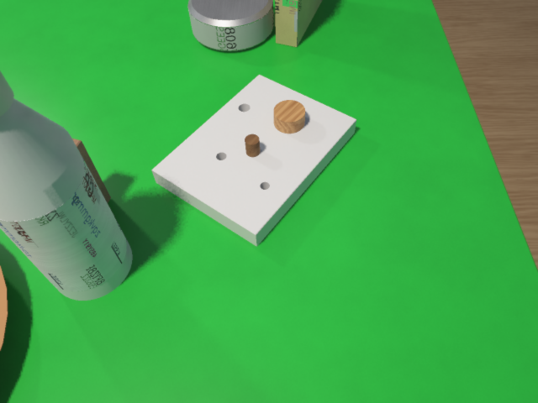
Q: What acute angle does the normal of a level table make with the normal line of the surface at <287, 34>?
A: 90 degrees
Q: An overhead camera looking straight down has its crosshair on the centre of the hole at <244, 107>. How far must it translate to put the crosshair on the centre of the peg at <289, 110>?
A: 0.04m
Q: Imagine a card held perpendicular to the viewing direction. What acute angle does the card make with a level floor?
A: 36 degrees
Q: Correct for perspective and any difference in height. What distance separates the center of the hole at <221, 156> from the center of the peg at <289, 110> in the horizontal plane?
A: 0.06m
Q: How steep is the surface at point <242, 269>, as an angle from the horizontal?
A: 0 degrees
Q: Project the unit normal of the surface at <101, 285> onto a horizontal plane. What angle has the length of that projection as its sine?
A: 89 degrees
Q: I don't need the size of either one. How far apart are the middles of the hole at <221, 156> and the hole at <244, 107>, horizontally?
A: 0.06m
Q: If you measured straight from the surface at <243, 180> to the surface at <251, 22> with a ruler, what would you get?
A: 0.18m
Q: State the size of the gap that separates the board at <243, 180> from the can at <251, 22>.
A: 0.06m
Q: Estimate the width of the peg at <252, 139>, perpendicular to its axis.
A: 0.01m
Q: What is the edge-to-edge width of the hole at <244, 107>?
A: 0.01m
